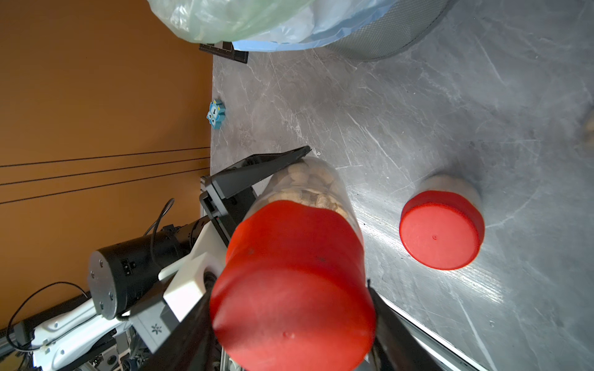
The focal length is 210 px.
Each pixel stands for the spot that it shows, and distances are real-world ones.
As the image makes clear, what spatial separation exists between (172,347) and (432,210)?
220mm

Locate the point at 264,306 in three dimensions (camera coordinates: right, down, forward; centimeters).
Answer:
(-0.9, 4.1, 7.3)

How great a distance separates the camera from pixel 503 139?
0.252m

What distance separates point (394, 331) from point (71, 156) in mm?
678

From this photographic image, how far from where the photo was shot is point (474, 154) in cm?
27.1

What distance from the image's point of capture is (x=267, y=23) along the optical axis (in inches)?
5.42

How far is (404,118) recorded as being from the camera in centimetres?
31.4

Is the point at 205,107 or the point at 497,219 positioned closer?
the point at 497,219

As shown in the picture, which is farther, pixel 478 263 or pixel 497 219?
pixel 478 263

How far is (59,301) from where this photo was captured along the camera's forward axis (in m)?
0.543

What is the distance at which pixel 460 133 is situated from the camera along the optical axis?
0.276m

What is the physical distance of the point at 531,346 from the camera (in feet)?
0.882

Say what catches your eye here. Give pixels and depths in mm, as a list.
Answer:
- red lid [292, 288]: 70 mm

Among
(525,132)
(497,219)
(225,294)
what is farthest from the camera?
(497,219)

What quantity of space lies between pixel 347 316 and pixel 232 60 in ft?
1.948

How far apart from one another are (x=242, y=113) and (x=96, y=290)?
44.7cm

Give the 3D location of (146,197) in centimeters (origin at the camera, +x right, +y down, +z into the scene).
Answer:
(-42.6, 4.6, 61.6)

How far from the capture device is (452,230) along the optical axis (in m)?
0.192
